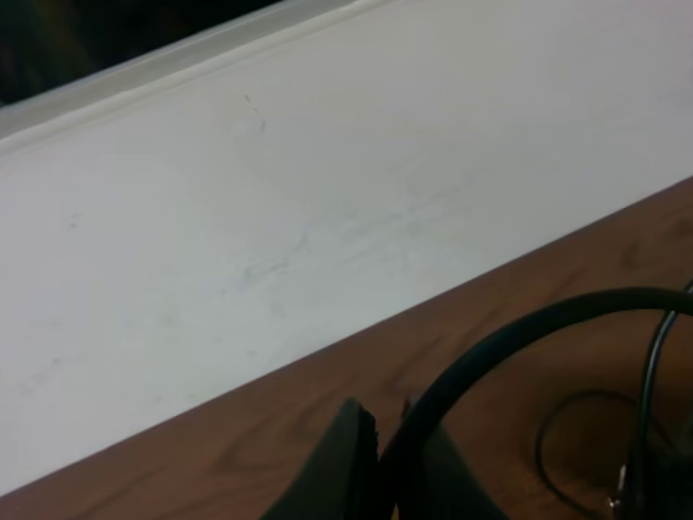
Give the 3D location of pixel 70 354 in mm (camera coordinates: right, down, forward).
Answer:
(-294, 101, 524)

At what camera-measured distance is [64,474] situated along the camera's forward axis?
594 millimetres

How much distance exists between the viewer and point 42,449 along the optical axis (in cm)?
58.1

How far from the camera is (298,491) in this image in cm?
6.2

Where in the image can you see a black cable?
[601, 306]

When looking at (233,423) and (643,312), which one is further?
(233,423)

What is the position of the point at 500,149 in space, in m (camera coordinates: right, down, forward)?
(0.176, -0.127, 0.524)

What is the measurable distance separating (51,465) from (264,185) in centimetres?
44.2

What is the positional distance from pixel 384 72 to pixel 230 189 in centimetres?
18.8

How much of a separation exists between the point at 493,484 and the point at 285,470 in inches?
8.41

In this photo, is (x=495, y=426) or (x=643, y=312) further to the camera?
(x=643, y=312)

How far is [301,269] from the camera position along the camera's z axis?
1.772 feet

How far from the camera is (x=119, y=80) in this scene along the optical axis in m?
0.423

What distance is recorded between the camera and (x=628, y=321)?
0.486 meters

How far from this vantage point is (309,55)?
16.80 inches

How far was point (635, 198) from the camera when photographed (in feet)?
2.023

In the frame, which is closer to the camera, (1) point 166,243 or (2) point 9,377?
(1) point 166,243

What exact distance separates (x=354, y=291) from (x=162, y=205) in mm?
234
